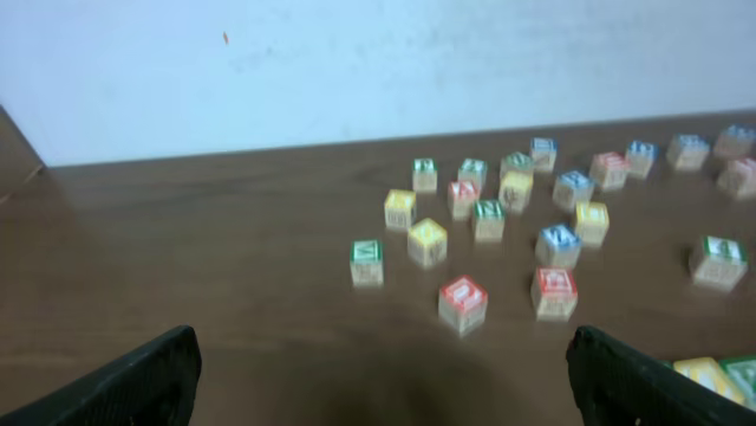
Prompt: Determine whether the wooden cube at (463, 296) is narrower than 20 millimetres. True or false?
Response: False.

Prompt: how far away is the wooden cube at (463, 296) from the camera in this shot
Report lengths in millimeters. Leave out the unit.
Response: 320

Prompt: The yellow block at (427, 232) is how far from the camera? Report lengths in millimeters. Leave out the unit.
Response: 385

